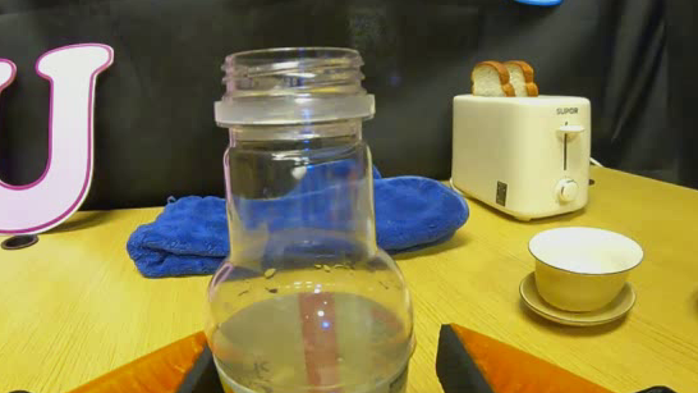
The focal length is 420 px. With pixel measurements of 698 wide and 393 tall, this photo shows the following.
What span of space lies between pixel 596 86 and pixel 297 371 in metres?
0.850

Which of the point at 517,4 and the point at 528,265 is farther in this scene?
the point at 517,4

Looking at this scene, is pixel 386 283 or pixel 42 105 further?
pixel 42 105

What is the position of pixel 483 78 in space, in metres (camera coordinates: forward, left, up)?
(0.549, -0.198, 0.190)

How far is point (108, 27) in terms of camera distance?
1.454 feet

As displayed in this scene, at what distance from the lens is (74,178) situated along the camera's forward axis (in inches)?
17.90

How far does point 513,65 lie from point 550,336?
1.382ft

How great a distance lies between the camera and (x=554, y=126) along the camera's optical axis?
438mm

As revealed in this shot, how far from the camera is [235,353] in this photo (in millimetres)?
99

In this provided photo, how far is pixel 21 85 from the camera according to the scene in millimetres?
416

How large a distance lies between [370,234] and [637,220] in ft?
1.718

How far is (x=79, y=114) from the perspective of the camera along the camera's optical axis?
45.7 centimetres

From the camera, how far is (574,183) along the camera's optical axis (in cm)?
45.3

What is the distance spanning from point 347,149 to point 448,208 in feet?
1.135

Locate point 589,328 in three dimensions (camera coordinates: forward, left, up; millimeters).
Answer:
(245, -173, -112)

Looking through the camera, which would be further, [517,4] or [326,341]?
[517,4]

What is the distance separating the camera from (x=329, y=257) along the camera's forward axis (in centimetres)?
10.0
